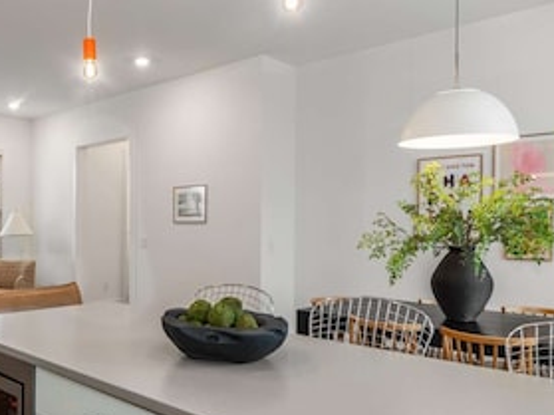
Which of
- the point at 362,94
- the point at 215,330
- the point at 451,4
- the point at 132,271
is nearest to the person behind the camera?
the point at 215,330

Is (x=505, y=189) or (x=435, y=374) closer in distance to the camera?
(x=435, y=374)

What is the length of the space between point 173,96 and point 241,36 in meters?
1.41

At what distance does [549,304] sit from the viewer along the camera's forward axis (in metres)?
4.22

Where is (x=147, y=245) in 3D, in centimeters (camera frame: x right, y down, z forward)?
(-142, 41, 585)

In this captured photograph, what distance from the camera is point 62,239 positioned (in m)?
6.95

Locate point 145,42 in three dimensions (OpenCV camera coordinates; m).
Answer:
(-1.11, -1.36, 4.53)

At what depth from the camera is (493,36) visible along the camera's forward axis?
4484 mm

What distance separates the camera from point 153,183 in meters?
5.82

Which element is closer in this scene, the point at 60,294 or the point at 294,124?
the point at 60,294

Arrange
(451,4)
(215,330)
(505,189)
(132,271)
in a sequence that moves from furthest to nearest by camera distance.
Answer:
(132,271) → (451,4) → (505,189) → (215,330)

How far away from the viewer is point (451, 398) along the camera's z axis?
1381 millimetres

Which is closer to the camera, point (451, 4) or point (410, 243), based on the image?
point (410, 243)

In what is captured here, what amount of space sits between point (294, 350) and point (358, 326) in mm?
1165

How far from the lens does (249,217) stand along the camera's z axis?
5.05 meters

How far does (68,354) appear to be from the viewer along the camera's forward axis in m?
1.56

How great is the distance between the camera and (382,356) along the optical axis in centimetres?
182

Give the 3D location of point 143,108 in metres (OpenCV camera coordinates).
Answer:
(-1.49, -1.09, 5.97)

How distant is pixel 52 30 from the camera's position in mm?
4166

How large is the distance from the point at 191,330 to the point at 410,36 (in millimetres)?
3880

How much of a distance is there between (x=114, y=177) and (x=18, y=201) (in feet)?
4.83

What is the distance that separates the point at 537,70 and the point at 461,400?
351 cm

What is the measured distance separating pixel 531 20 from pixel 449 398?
368 centimetres
